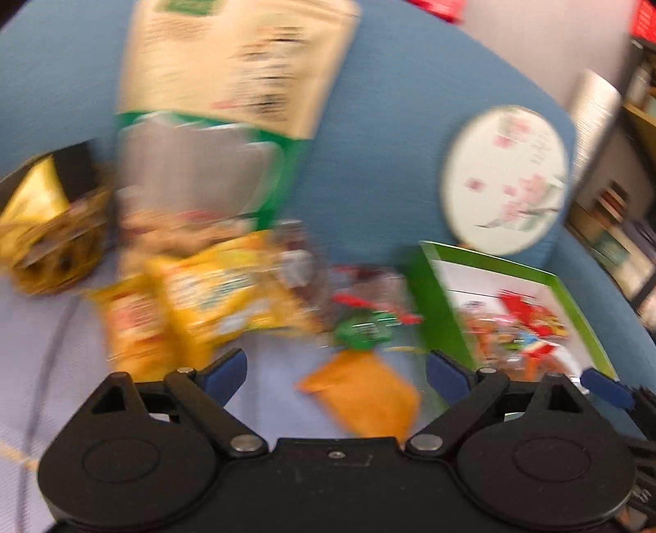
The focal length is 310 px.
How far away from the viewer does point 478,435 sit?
2.36 inches

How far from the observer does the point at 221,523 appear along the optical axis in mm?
37

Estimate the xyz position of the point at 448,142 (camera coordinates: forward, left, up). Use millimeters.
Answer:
(309, -128, 159)

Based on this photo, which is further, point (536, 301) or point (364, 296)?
point (536, 301)

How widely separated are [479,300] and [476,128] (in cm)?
23.8

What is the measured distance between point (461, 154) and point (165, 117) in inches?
11.64

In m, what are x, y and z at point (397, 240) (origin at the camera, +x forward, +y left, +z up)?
(0.359, -0.073, 0.049)

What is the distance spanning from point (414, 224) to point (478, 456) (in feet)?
1.059

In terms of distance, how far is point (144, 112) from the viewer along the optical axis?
17.8 cm

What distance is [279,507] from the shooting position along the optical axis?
0.043 meters

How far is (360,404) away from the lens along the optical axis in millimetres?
214

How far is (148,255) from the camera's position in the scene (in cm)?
21.8

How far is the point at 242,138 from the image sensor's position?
21.4 centimetres

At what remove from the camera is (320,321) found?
25.2cm

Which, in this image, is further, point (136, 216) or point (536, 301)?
point (536, 301)

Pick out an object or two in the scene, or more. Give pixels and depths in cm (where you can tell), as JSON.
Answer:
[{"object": "tall cream-and-green bag", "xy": [230, 107], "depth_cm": 19.7}, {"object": "gold bag", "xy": [37, 205]}, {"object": "green-and-red packet", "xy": [365, 328], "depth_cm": 25.9}, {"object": "orange packet", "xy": [365, 394], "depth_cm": 22.0}]

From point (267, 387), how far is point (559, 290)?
452mm

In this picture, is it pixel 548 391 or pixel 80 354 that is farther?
pixel 80 354
